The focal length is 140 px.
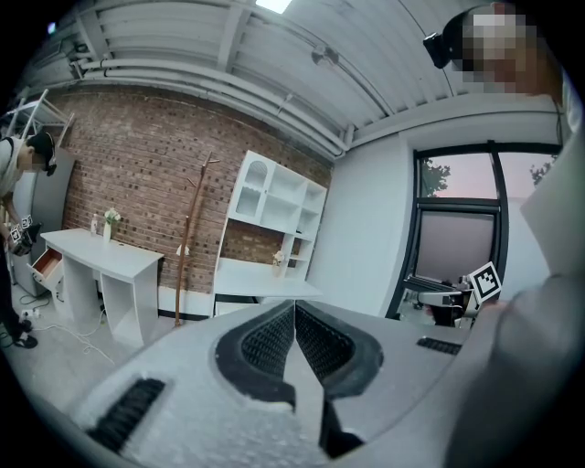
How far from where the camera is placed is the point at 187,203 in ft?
3.872

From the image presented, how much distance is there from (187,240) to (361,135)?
246.4 cm

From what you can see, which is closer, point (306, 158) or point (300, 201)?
point (300, 201)

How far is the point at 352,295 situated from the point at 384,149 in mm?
1772

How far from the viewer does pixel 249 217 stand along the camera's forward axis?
47.49 inches

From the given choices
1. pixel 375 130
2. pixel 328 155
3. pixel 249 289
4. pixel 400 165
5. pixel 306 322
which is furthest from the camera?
pixel 328 155

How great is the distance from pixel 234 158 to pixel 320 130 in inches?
40.55

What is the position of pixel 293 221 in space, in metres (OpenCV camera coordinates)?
(0.010, -0.140, 1.513)

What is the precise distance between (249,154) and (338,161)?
1502 mm

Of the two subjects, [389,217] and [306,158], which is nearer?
[389,217]

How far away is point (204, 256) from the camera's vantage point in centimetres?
132.1

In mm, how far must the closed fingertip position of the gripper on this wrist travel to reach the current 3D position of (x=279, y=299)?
1073

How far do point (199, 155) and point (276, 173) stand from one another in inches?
33.48

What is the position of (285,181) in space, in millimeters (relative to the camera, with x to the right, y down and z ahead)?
(-88, -640, 1603)

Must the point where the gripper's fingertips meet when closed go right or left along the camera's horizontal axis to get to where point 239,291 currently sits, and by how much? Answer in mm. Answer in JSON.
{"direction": "left", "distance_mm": 393}

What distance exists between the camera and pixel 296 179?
1.516m

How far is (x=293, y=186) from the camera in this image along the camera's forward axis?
1661mm

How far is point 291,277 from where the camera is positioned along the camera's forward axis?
5.245 ft

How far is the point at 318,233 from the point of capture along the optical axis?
203.9 centimetres

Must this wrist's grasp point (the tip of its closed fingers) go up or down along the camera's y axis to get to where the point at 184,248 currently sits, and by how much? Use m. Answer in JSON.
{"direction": "down", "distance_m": 0.053}

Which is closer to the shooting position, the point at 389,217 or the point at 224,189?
the point at 389,217

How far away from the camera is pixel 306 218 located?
5.768 feet

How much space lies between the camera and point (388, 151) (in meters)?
1.311

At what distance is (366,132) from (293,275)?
2.113 meters

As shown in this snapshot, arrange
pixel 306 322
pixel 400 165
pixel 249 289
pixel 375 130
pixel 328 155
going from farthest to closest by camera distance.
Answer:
pixel 328 155
pixel 375 130
pixel 400 165
pixel 249 289
pixel 306 322

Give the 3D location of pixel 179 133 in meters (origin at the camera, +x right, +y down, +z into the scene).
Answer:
(-1.189, -1.057, 1.008)

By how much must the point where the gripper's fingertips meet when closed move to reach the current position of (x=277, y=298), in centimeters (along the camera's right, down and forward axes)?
(-13.3, 46.4, 93.9)
